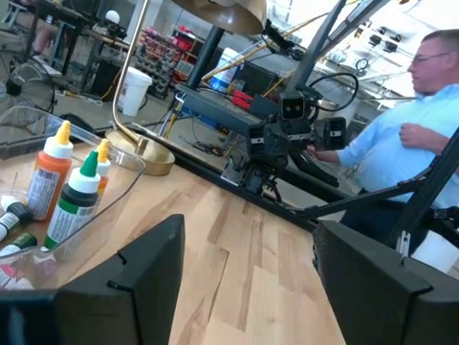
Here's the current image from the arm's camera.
### My fingers vs the orange bottle @ (53, 164): how far apart, left to right? A rough figure will do.
198 mm to the left.

### the yellow cap @ (63, 133) less than 700 mm from the end effector fingertips
Yes.

### Determine if the end effector, advanced 280 mm along its pointing direction, would still be short of the orange bottle @ (53, 164).
No.

